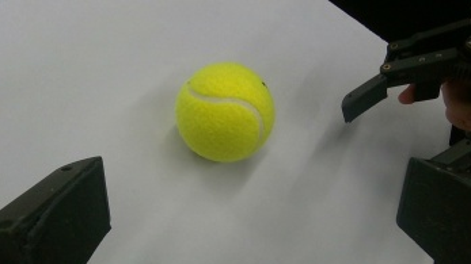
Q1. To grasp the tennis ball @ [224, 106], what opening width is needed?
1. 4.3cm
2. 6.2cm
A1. 2

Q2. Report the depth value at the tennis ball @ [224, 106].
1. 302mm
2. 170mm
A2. 2

